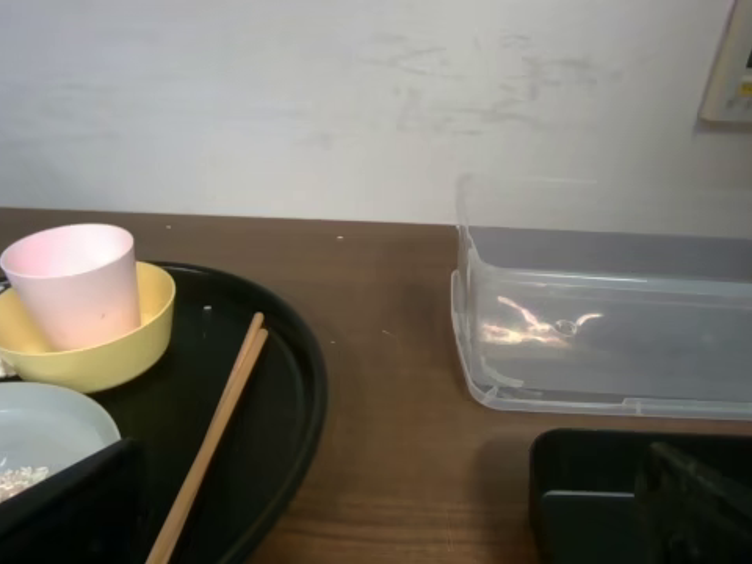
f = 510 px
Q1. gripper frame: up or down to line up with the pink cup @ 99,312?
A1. It's down in the gripper's frame.

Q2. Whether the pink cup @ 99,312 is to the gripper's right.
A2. nope

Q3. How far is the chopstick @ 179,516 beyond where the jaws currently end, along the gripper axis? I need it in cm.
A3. About 10.5 cm along the axis.

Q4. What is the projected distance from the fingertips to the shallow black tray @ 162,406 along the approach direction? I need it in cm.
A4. Approx. 19.7 cm.

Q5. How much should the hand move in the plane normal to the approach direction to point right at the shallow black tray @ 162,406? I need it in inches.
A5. It's 6.0 in left and 5.7 in down.

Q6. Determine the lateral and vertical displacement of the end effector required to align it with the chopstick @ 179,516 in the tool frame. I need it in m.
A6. Go 0.105 m left and 0.137 m down.

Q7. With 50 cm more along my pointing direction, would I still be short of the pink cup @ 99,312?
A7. nope

